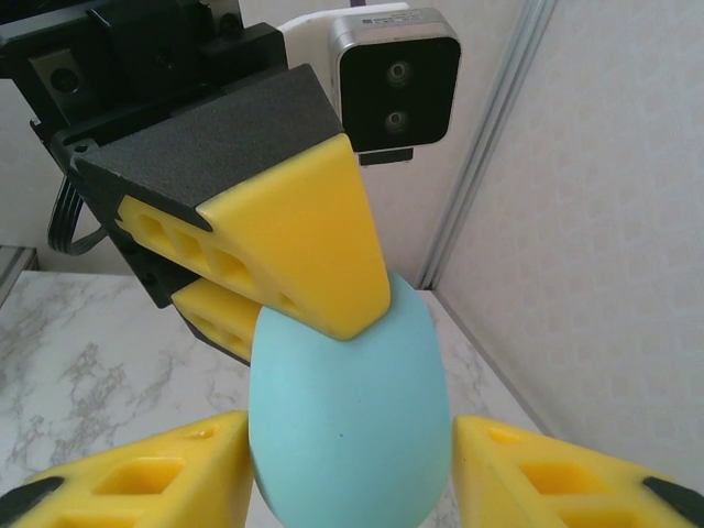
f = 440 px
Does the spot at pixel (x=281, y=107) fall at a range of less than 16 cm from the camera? Yes
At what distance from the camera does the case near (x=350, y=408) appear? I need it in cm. 8.2
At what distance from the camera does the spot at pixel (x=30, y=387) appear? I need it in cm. 46.9
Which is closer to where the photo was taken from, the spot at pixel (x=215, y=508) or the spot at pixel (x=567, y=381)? spot at pixel (x=215, y=508)
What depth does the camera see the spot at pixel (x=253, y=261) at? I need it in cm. 8.3
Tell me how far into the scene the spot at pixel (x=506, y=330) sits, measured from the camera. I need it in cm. 74.9
